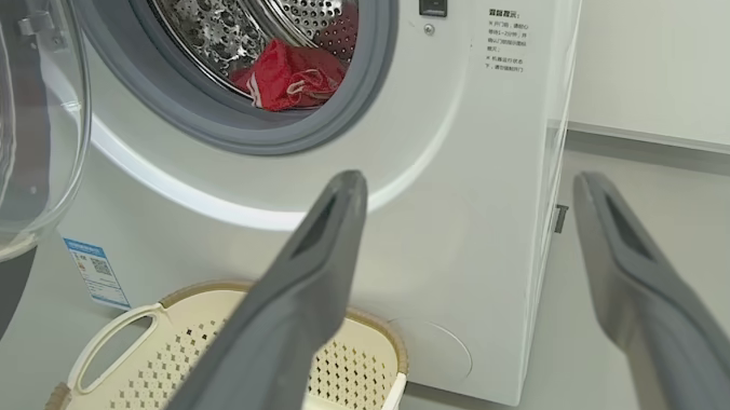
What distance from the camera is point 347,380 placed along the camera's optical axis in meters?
0.575

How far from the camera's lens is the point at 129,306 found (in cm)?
70.4

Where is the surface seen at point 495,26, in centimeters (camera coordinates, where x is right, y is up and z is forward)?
(8.7, 12.2, 34.4)

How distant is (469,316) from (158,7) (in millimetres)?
444

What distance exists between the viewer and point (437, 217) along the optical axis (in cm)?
44.6

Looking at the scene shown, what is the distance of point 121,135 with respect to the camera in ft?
1.859

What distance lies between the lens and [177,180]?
567 mm

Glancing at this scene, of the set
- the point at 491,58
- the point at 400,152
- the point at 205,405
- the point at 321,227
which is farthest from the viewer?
the point at 400,152

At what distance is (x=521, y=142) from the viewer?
1.244ft

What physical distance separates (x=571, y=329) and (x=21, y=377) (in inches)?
26.23

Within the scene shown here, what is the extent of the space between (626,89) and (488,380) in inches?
23.80

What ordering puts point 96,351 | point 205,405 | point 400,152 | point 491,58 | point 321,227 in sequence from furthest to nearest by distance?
1. point 96,351
2. point 400,152
3. point 491,58
4. point 321,227
5. point 205,405

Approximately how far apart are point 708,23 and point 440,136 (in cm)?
64.0

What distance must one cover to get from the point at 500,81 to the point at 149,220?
16.05 inches

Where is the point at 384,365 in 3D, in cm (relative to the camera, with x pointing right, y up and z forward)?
(2.0, -15.7, 52.8)

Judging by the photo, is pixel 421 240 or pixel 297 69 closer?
pixel 421 240

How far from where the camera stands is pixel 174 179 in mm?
567

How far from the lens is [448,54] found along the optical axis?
38.1cm

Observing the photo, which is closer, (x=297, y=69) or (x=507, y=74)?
(x=507, y=74)

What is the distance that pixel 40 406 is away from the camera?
2.117ft

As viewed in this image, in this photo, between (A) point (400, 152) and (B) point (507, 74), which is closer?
(B) point (507, 74)

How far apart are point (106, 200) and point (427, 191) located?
1.195ft

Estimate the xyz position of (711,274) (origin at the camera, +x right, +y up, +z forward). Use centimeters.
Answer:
(50.5, -10.4, 71.0)
